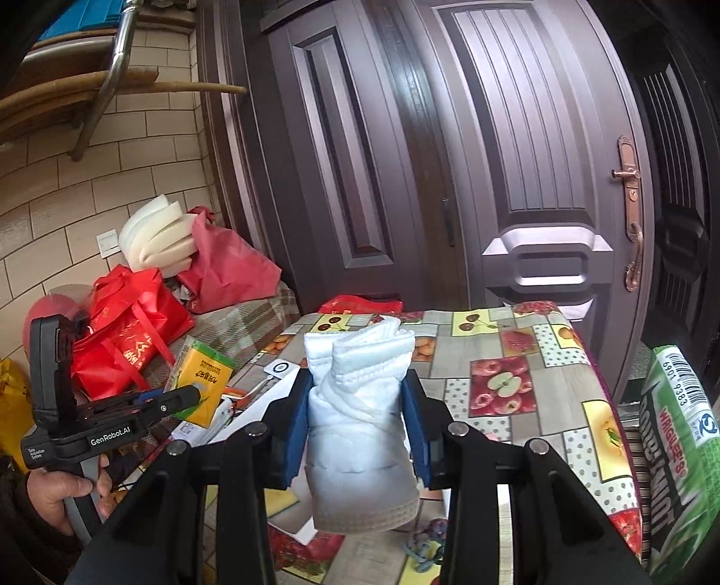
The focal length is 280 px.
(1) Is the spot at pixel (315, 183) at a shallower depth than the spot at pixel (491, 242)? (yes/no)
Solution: no
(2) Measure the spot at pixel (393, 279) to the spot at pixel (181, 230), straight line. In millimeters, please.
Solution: 777
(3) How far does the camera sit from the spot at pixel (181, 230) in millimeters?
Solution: 696
